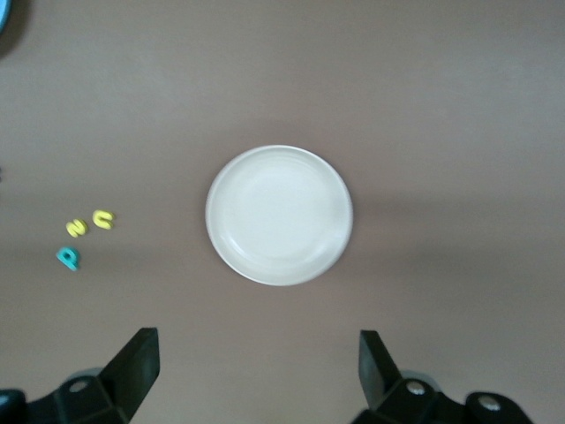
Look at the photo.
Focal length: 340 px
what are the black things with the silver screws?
they look like the robot's gripper fingers or arms.
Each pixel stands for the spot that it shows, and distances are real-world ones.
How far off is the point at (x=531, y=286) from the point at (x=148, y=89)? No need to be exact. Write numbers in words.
Six hundred twenty-five millimetres
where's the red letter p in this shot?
the p is blue, on the left
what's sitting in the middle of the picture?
a white plate
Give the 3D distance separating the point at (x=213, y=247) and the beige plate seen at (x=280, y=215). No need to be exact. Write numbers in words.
One hundred twelve millimetres
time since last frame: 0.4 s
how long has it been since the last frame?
0.4 s
